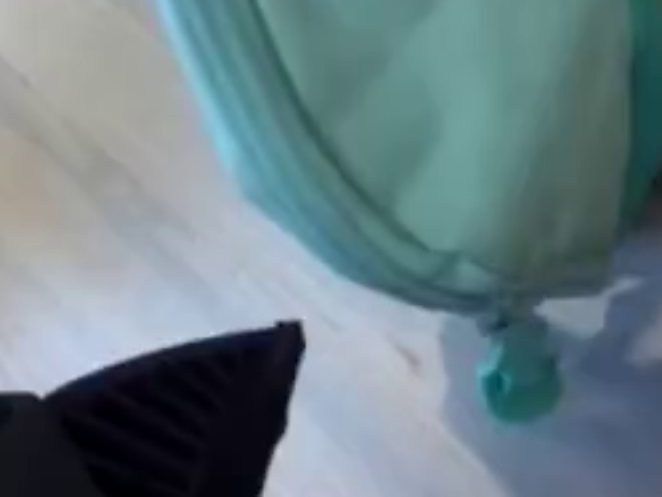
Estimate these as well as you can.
Input: What's the depth of the spot at [338, 493] in this frame?
Output: Somewhere near 0.286 m.
Input: What's the depth of the spot at [546, 190] in this frame?
Output: Somewhere near 0.163 m.
Input: What's the depth of the spot at [408, 362] in this frame?
Output: Somewhere near 0.261 m.
Input: What's the depth of the spot at [81, 256] in this frame?
Output: Somewhere near 0.352 m.
Input: What's the depth of the spot at [594, 357] in this frame?
Output: Somewhere near 0.222 m.
Input: What's the depth of the spot at [261, 349] in this frame?
Output: Somewhere near 0.180 m.
Input: Let me know the depth of the spot at [384, 317].
Output: About 0.264 m.
Input: If you measured straight from the spot at [81, 256] to the spot at [594, 357] with a ruler, what would you get?
Output: Roughly 0.196 m.
